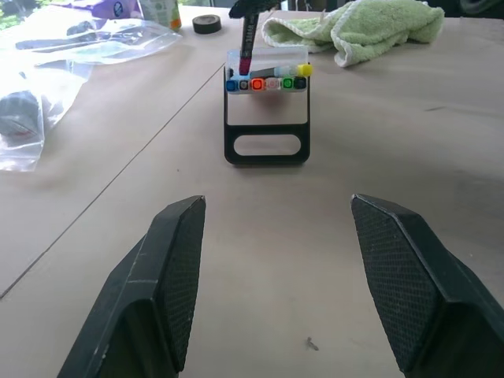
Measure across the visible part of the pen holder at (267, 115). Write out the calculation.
Actual span ≈ 9.7 cm
Opposite edges: (267, 49), (267, 164)
Apparent span = 164 - 49 = 115 px
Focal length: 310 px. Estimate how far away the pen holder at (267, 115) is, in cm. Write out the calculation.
Distance from the camera = focal length * actual span / apparent span = 310 * 9.7 / 115 = 26.1 cm
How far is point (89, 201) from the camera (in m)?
0.25
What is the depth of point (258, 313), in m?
0.18
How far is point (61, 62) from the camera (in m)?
0.35
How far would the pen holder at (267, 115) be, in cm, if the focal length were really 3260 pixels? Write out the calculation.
Distance from the camera = focal length * actual span / apparent span = 3260 * 9.7 / 115 = 275.0 cm
